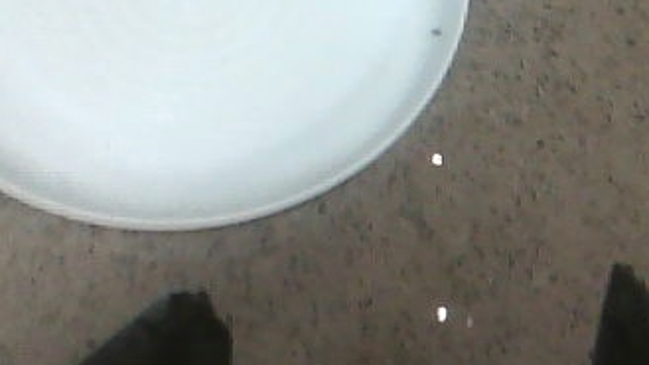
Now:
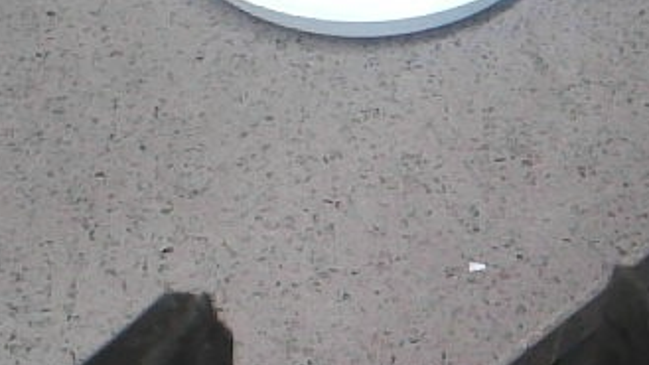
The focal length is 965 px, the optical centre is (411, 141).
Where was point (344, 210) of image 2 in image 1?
out of view
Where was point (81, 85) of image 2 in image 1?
out of view
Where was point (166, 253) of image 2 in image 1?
out of view
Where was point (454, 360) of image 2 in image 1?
out of view
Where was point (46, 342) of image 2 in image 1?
out of view
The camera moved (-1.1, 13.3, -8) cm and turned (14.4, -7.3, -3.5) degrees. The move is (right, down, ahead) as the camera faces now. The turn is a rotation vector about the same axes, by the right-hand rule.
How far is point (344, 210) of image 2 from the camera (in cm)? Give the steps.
Same point in image 1: out of view, so can't triangulate
Estimated depth ≈ 32.8 cm
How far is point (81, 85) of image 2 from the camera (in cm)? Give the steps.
Same point in image 1: out of view, so can't triangulate
Estimated depth ≈ 36.0 cm
